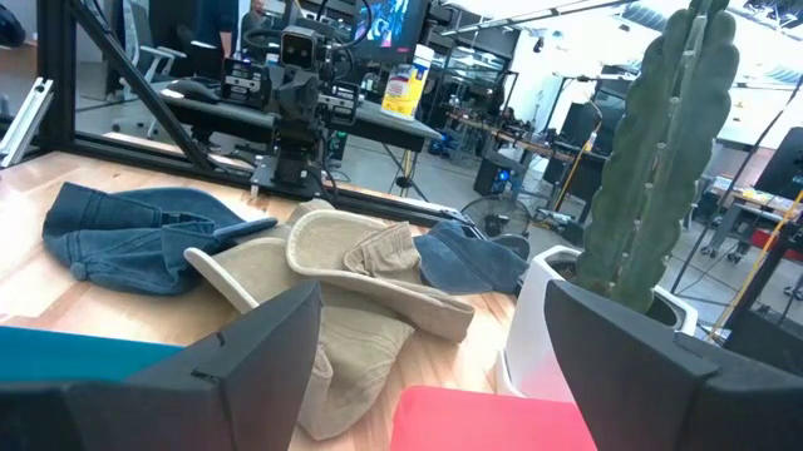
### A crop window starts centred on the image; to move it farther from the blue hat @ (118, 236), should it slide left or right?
right

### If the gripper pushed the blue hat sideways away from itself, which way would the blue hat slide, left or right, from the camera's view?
left

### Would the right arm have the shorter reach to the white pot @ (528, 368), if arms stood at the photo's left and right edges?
yes

